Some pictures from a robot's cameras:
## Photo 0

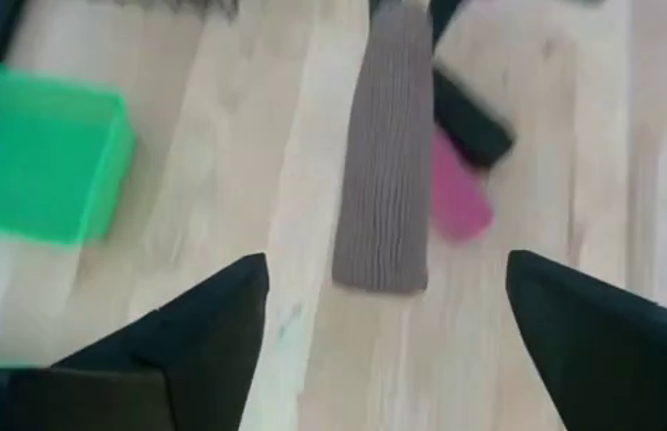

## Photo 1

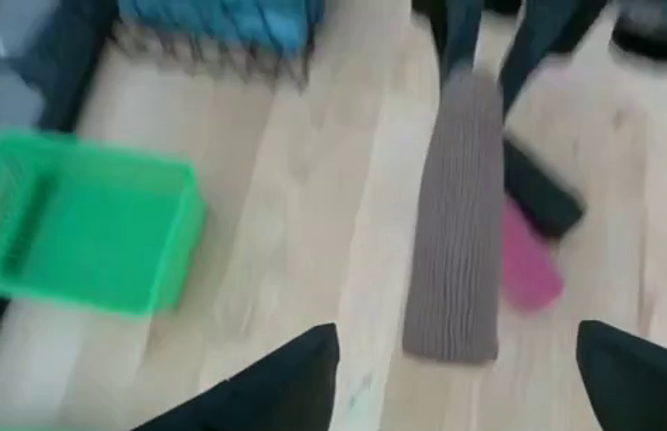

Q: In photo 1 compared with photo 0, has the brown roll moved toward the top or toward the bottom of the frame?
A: toward the bottom
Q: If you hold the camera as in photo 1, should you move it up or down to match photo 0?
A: down
